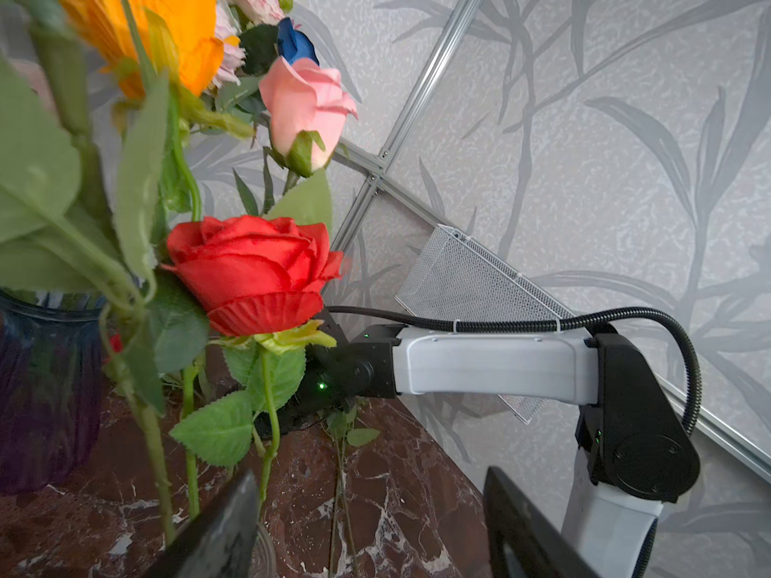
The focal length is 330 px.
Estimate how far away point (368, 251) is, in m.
0.907
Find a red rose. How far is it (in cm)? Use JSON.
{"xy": [257, 267], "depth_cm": 14.2}
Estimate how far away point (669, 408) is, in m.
0.254
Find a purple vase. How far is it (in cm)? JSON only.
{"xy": [26, 436], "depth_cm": 29.7}
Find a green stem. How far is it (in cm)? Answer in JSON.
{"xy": [267, 385], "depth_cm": 17.7}
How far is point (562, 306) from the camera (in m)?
0.632
